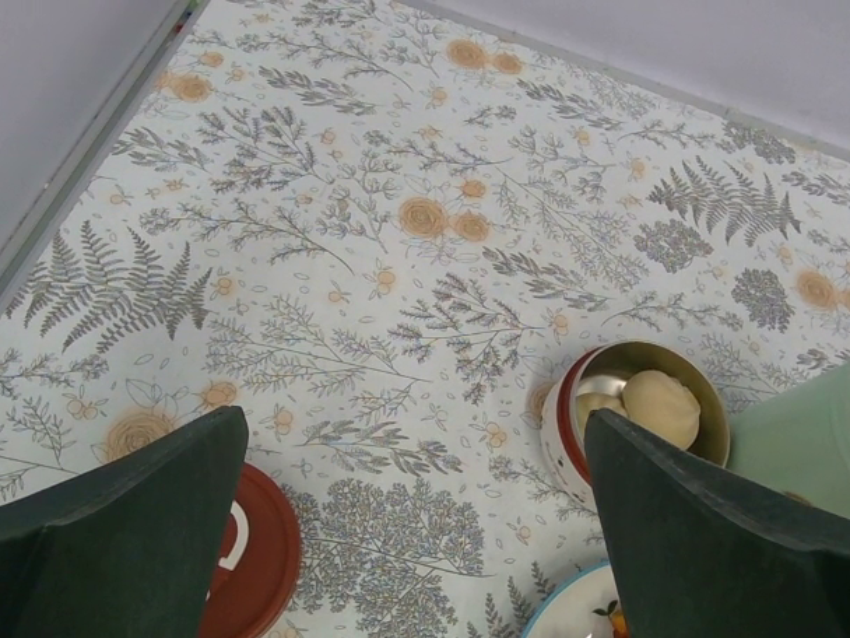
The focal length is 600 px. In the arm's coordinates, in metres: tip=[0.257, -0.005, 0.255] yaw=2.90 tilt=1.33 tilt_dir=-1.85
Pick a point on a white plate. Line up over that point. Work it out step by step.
White plate: at (564, 626)
Where the gripper would land: (352, 547)
Offset right in the image ~ 0.129 m
Offset up in the image ~ -0.043 m
Image right, in the arm's axes = (cos(yaw), sin(yaw)) = (cos(2.90), sin(2.90)) = (-0.971, 0.239)
Image up, in the arm's axes = (-sin(yaw), cos(yaw)) = (-0.239, -0.971)
Move = offset right * image right + offset up * image up = 0.129 * (-0.971, 0.239) + (-0.043) * (-0.239, -0.971) = (-0.115, 0.073) m
Target = tip + move = (0.257, -0.005) + (-0.115, 0.073) = (0.142, 0.068) m
Length of the move = sqrt((-0.115)**2 + 0.073**2) = 0.136 m
Already lined up (within 0.02 m)? 0.136 >= 0.02, so no
